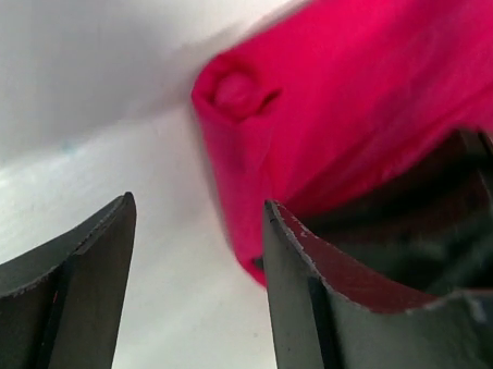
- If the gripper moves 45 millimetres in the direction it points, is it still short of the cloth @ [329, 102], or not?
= yes
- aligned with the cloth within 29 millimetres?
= no
